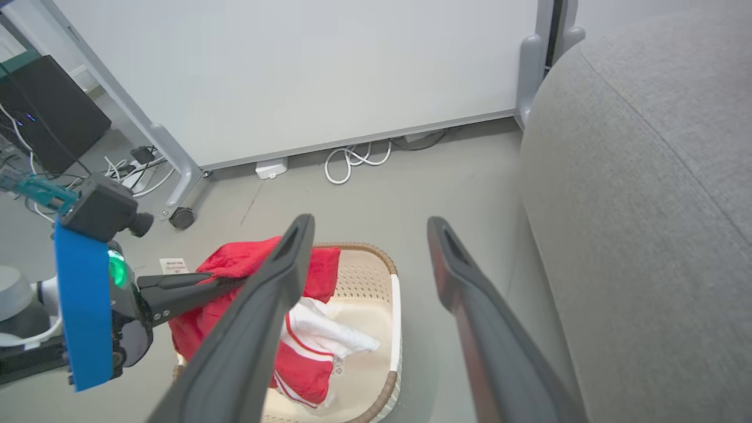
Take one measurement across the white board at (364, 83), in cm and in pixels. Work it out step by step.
Physical span ≈ 95.7 cm
Opposite edges: (120, 83), (516, 83)
Apparent span = 516 − 120 = 396 px
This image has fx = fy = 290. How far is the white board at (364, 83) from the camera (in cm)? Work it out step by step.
Depth = focal length × physical span / apparent span = 290 × 95.7 / 396 = 70.1 cm
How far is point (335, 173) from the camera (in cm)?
81.7
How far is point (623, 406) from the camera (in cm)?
19.7
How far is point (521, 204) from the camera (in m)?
0.594
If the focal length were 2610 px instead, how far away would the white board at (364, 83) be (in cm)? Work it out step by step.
Depth = focal length × physical span / apparent span = 2610 × 95.7 / 396 = 630.8 cm
